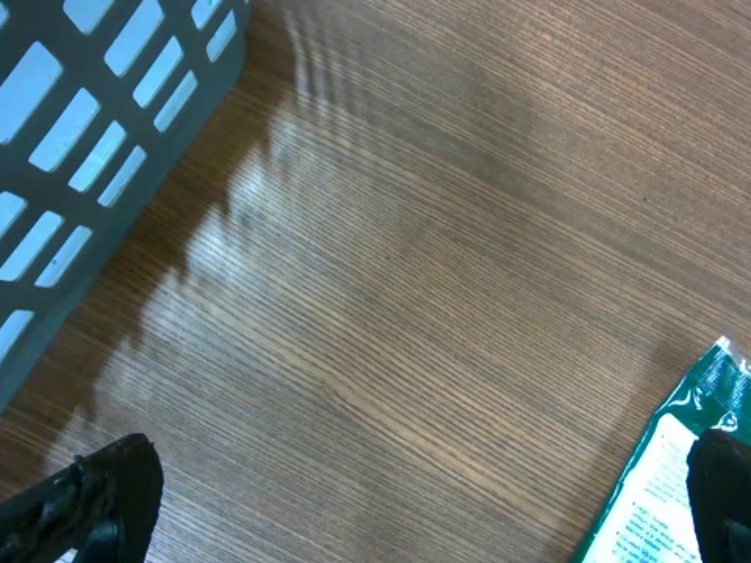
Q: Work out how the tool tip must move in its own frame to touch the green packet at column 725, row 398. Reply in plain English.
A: Move 0.149 m right, 0.088 m down and 0.128 m forward.
